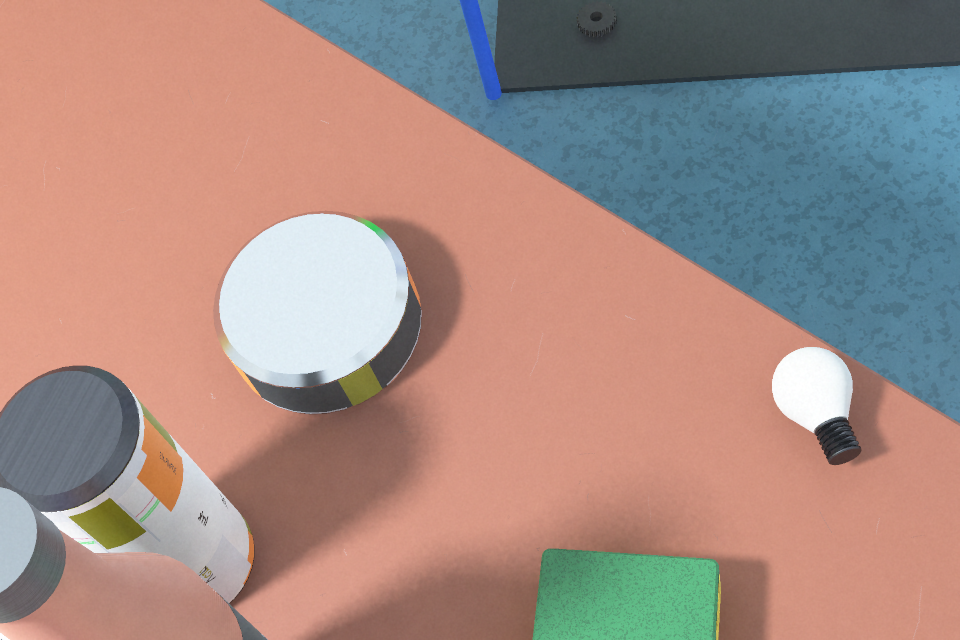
Please report how much more distance separates the camera from the can at (318, 312) than from the surface at (164, 546). Spell it out.
Answer:
Eight centimetres
The surface at (234, 601) — depth? Spell it out.
Answer:
Fifty-eight centimetres
Please tell me the depth of the surface at (185, 621) as seen from the camera. Spell it out.
Answer:
Forty-two centimetres
How far does the surface at (253, 636) sit from the can at (318, 312)? Spell it out.
Answer:
Seventeen centimetres
Length of the straight line joining the bulb at (818, 399) and the surface at (648, 614)? Spell it out.
Answer:
Eleven centimetres
